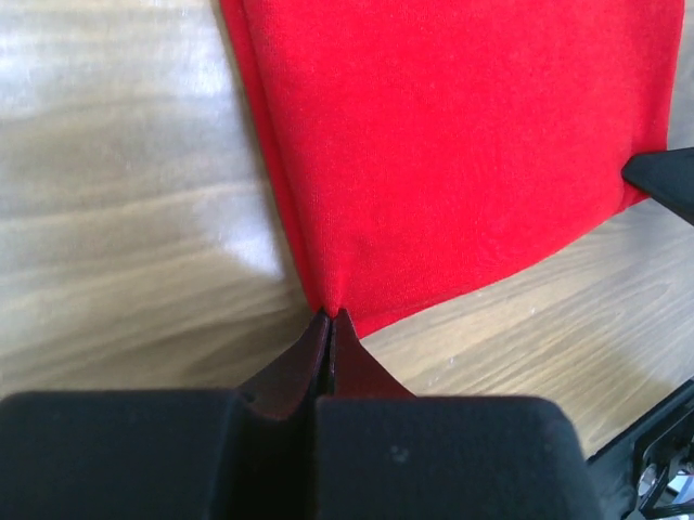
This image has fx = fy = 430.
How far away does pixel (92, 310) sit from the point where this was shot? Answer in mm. Close to 114 mm.
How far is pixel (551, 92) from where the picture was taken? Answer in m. It's 0.174 m away.
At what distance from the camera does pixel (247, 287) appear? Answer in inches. The depth is 5.3 in.
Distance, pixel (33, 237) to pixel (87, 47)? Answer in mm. They're about 48 mm apart.
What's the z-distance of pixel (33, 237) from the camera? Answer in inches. Pixel (33, 237) sits about 4.1 in away.
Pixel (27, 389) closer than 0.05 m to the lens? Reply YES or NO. NO.
